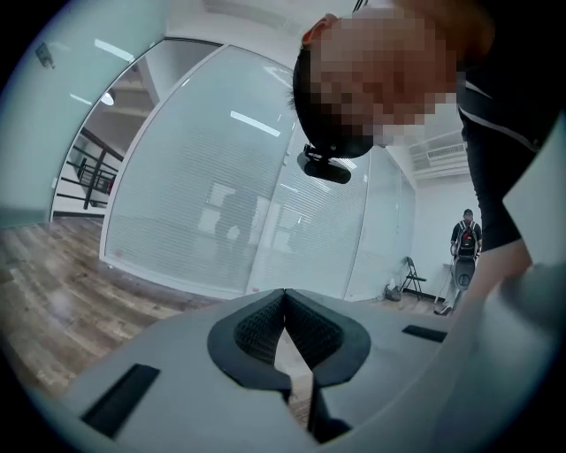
Next, the distance between the point at <363, 217> and the point at <251, 244>. Answer in m.
1.238 m
How far away does the point at <363, 217> sit from the point where this was shot? Answer in m.
1.373 m
the depth at the point at <251, 244>? Answer in m.
0.882 m
depth of the point at <194, 274>
Answer in m.
0.731 m
Which of these two is further from the camera: the point at <346, 203>, the point at <207, 252>?
the point at <346, 203>
Camera-to-point at <191, 221> range? Answer in m.
0.723 m
Does the point at <204, 232> fall at a range of less than 2 m from the camera?
yes
What distance is there between the point at <346, 203> and the point at <191, 221>? Answer in m.
1.313 m
